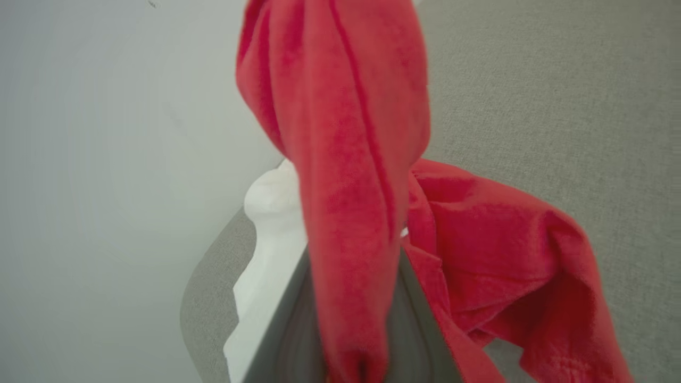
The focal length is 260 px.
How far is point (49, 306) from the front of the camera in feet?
1.027
